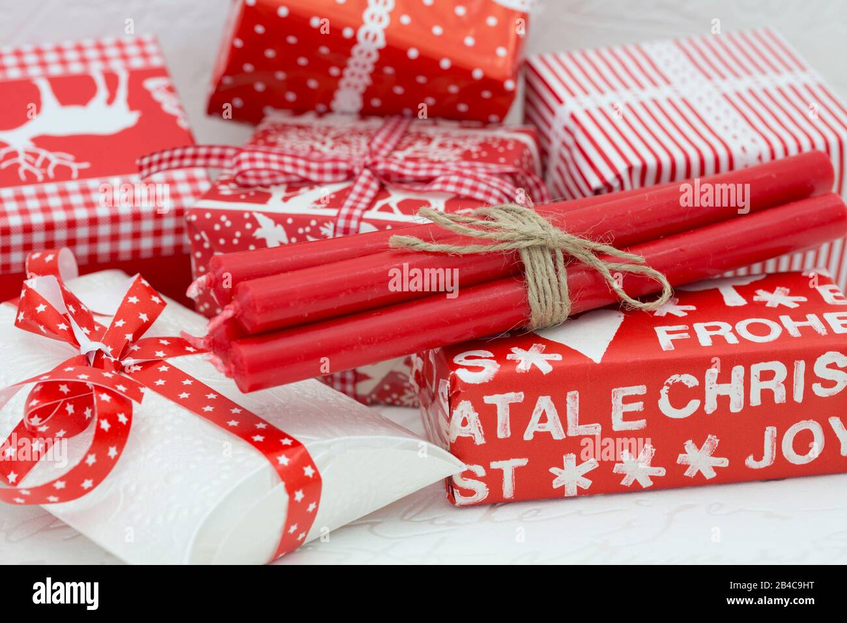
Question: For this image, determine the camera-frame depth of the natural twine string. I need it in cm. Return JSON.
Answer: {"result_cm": 47.6}

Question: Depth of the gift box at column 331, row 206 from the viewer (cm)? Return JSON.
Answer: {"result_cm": 53.5}

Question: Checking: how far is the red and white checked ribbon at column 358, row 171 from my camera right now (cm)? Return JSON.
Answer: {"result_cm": 55.0}

